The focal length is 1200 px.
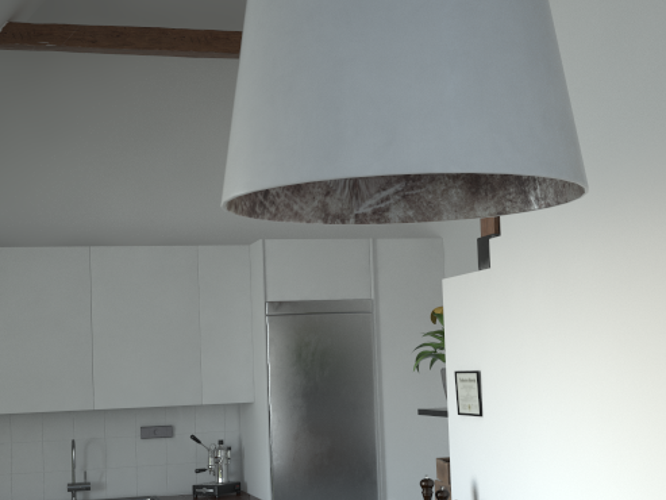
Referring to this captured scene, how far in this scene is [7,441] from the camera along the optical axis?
6908 mm

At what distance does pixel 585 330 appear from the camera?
12.7 ft

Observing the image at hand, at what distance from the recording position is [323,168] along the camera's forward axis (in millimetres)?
1986

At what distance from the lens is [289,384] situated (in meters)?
6.58

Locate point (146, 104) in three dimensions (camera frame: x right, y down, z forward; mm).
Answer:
(-1130, -879, 7327)

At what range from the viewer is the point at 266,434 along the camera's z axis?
653cm

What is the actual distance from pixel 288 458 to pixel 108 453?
1192mm

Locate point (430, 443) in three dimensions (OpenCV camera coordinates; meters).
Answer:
(0.56, 1.11, 6.79)

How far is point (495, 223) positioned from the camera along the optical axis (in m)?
4.68

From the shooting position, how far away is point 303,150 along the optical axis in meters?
2.01

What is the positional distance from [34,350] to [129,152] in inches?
55.2

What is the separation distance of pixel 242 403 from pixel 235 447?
0.28 metres

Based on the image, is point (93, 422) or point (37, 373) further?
point (93, 422)

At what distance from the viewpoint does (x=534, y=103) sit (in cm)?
206

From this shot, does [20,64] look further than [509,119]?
Yes

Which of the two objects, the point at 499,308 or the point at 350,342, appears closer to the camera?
the point at 499,308

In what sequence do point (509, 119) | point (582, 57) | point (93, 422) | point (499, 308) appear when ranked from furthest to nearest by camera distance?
point (93, 422), point (499, 308), point (582, 57), point (509, 119)

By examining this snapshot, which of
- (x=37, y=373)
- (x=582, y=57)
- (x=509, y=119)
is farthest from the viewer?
(x=37, y=373)

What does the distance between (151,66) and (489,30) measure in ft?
18.2

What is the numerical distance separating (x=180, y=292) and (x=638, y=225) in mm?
3723

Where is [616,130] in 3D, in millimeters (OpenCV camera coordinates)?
(868, -365, 3660)

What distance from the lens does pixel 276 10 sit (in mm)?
2130

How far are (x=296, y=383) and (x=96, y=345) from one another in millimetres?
1126
